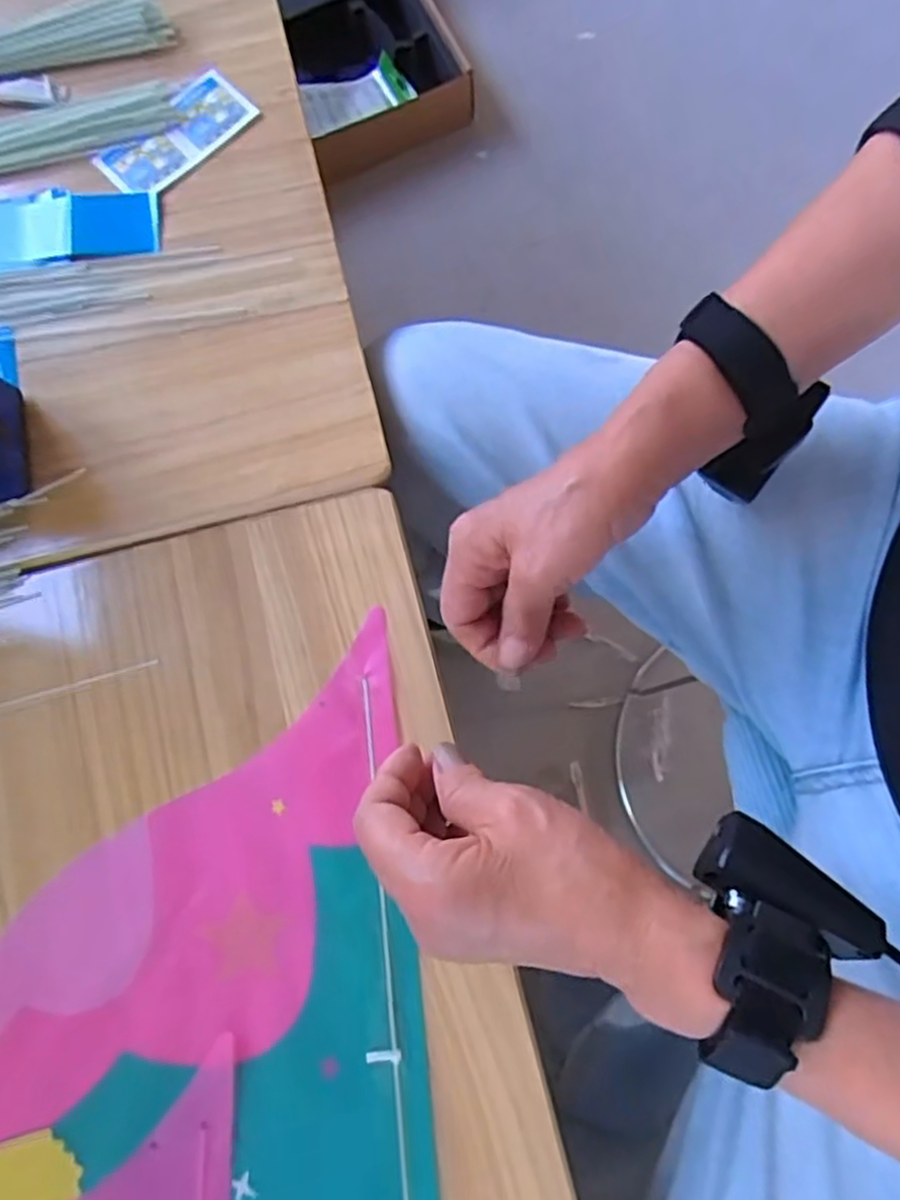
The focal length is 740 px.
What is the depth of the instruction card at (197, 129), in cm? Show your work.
Edges: (113, 187), (236, 88)
Actual size ≈ 10.0 cm
Size in the image = √((236 - 113)² + (187 - 88)²) = 158 px
Depth = focal length × actual size / size in the image = 740 × 10.0 / 158 = 46.8 cm
